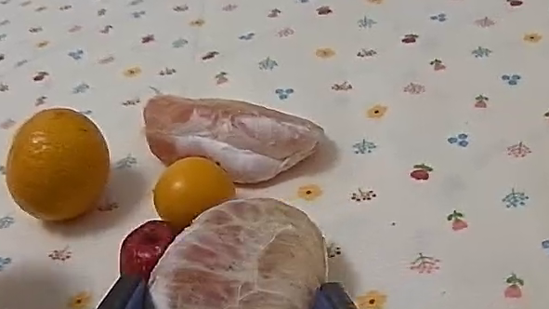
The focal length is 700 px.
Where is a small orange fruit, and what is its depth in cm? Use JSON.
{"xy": [191, 186], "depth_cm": 20.7}
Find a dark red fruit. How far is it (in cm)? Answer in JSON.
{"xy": [134, 253], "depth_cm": 19.1}
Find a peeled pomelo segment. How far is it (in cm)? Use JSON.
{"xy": [253, 140], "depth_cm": 22.5}
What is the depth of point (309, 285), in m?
0.137
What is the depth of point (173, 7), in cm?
36.2
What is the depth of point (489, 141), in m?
0.223
